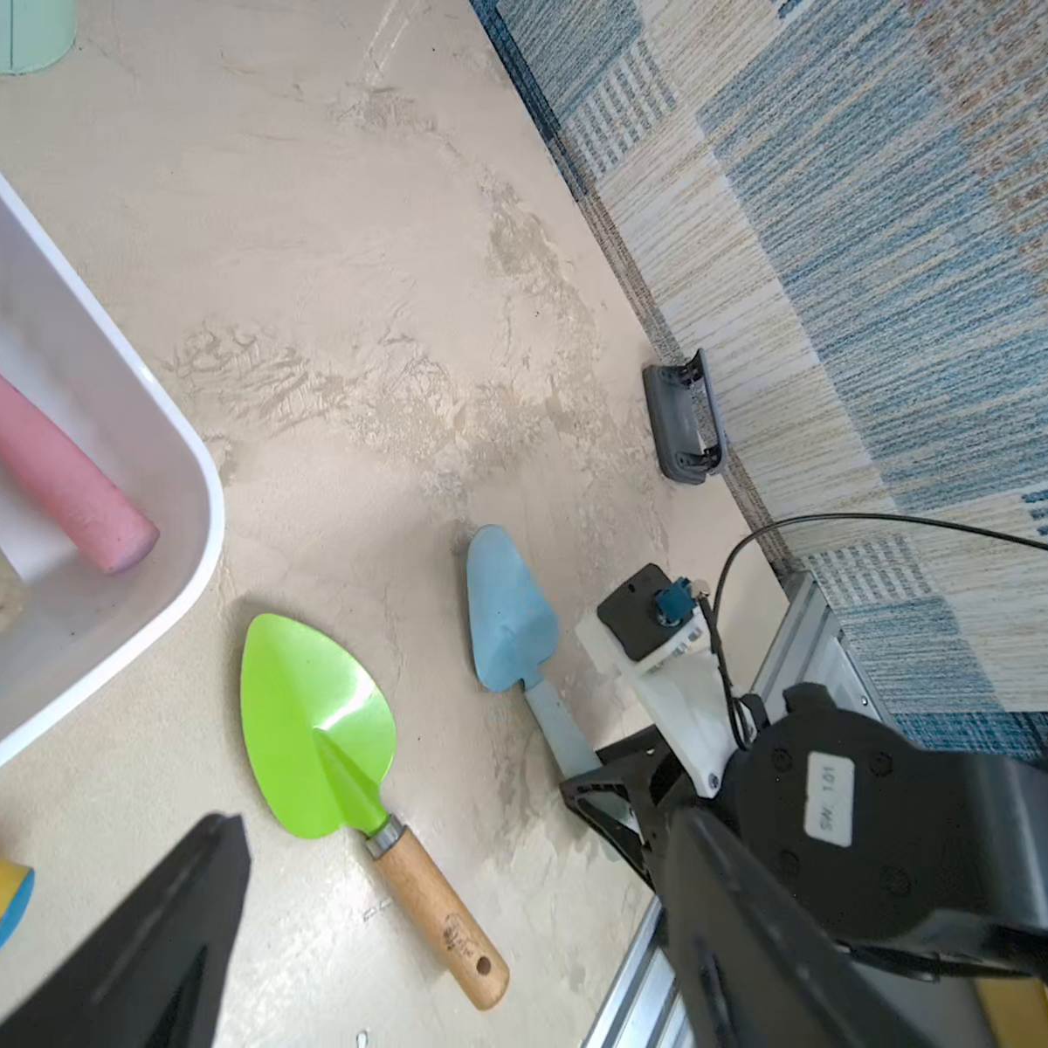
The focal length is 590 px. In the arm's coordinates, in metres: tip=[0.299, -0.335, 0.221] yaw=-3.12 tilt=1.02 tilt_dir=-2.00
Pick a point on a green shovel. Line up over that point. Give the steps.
Green shovel: pixel (316, 711)
Spot straight below the gripper: (187, 801)
Gap right in the image ≈ 0.051 m
Gap up in the image ≈ 0.037 m
Image right, in the arm's axes = (cos(yaw), sin(yaw)) = (cos(-3.12), sin(-3.12)) = (-1.000, -0.022)
Image up, in the arm's axes = (-sin(yaw), cos(yaw)) = (0.022, -1.000)
Move = gap right × image right + gap up × image up = 0.051 × (-1.000, -0.022) + 0.037 × (0.022, -1.000) = (-0.050, -0.038) m
Target = tip + move = (0.299, -0.335) + (-0.050, -0.038) = (0.249, -0.373) m
Length of the move = √((-0.050)² + (-0.038)²) = 0.063 m
Lined up before the move (within 0.02 m)? 0.063 ≥ 0.02, so no
